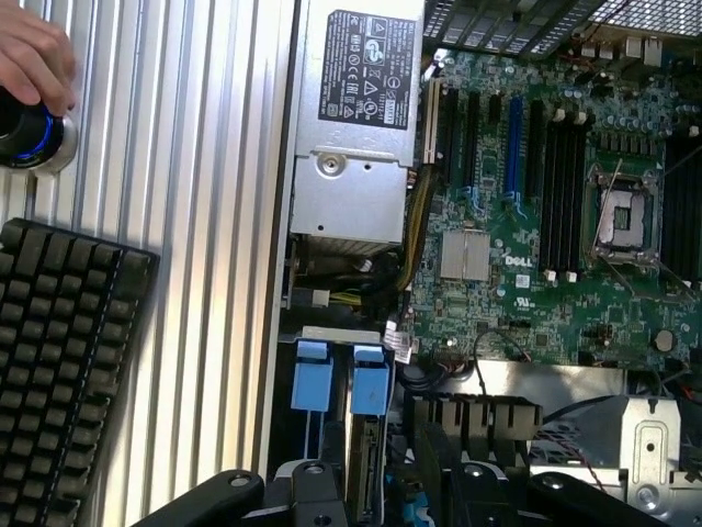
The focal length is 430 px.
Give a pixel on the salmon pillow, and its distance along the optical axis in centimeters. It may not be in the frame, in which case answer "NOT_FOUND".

NOT_FOUND

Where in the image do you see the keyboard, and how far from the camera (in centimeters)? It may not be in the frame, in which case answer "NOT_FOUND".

(66, 362), 34.2cm

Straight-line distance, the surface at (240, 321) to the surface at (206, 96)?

21.1cm

